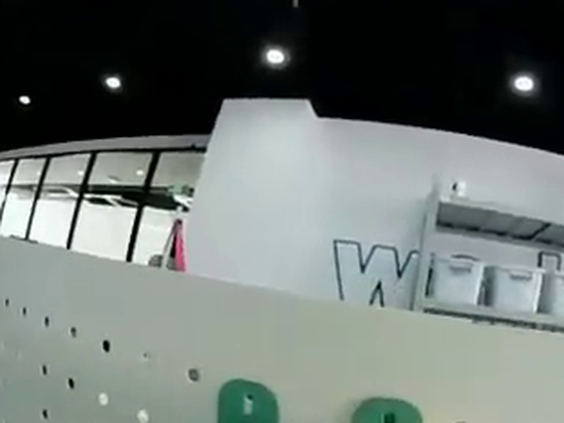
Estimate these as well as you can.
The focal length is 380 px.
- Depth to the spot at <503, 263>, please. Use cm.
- About 225 centimetres
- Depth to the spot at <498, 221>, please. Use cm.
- About 198 centimetres
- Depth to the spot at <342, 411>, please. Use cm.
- About 12 centimetres
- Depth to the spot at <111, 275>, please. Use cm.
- About 16 centimetres
